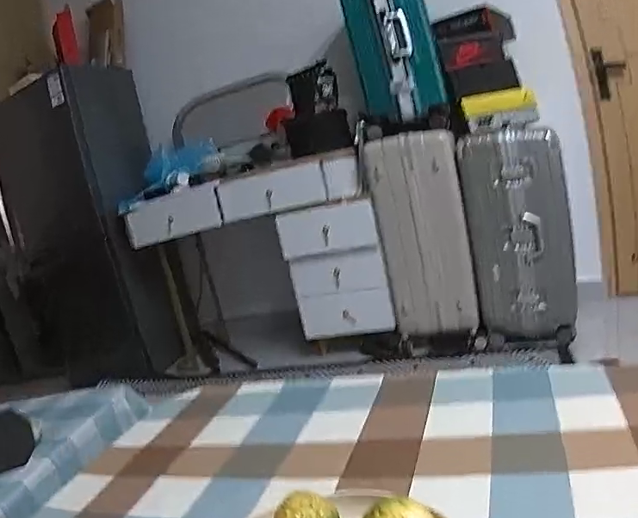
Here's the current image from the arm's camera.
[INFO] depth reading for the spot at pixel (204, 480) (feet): 1.6
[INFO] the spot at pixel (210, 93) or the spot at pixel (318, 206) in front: spot at pixel (318, 206)
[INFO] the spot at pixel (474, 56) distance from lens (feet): 5.8
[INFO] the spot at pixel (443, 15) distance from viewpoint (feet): 6.7
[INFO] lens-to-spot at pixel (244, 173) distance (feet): 6.4
